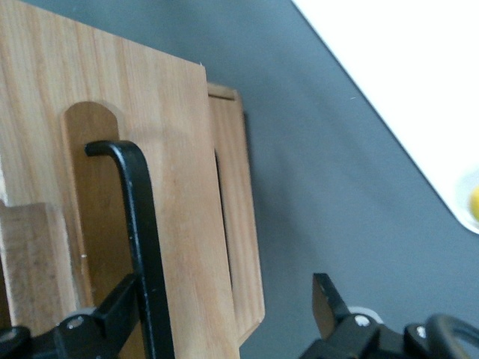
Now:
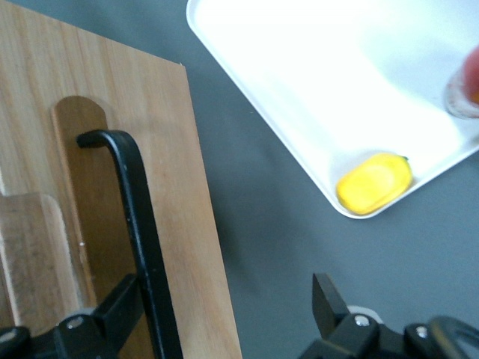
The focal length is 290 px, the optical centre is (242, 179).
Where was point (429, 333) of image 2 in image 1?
on the gripper
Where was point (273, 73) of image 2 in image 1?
[393, 50]
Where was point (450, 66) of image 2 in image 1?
out of view
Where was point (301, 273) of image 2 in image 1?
[397, 291]
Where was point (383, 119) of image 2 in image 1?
out of view
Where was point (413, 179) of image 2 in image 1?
out of view
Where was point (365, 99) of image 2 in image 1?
out of view
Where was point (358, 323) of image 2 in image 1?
on the gripper
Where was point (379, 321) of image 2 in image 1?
on the gripper
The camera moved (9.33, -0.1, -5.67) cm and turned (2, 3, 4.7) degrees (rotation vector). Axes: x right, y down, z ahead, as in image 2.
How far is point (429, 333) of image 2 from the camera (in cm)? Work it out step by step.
Same point in image 1: it moves with the camera, so can't triangulate
Depth by eye ~ 8.7 cm
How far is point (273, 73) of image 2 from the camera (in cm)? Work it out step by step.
Same point in image 1: (393, 50)
Lens distortion: small
Corrected for the turn = (393, 50) rotated by (-2, -3, -4.7) degrees = (362, 54)
Disparity in x = 362 - 273 = 89 px
Pixels from centre = 362 - 242 = 120 px
Depth = (focal length * move right - pixels from centre * move ahead) / disparity = (290 * 9.33 - 120 * (-5.67)) / 89 = (2705.7 - (-680.4)) / 89 = 3386.1 / 89 = 38.0 cm
